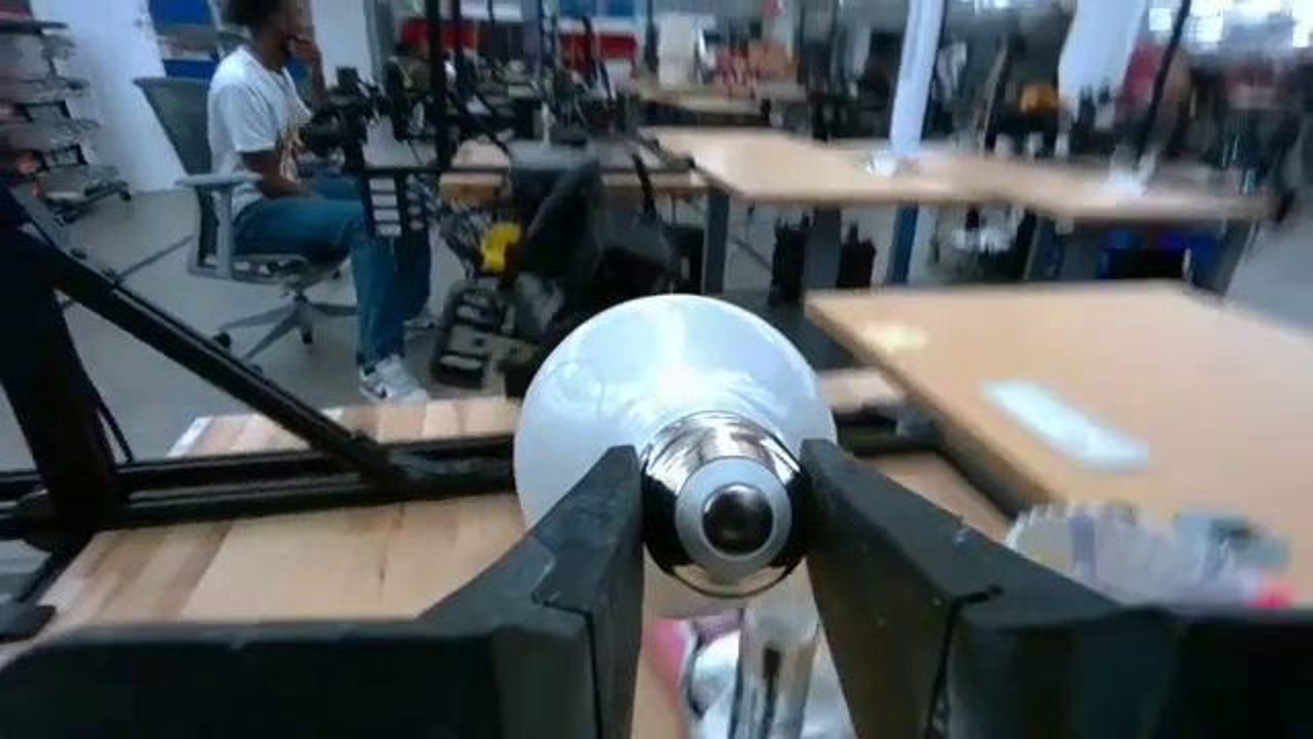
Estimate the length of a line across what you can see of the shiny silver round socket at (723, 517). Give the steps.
Real size ≈ 2.7 cm
Opposite edges: (723, 413), (723, 596)
Size in pixels = 596 - 413 = 183 px
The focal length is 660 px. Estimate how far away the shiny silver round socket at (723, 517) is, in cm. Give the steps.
Distance = focal length * real size / size in pixels = 660 * 2.7 / 183 = 9.7 cm
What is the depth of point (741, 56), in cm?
361.9
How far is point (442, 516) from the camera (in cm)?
51.6
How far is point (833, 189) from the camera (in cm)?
191.8
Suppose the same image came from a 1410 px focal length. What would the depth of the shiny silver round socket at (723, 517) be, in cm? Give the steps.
Distance = focal length * real size / size in pixels = 1410 * 2.7 / 183 = 20.8 cm
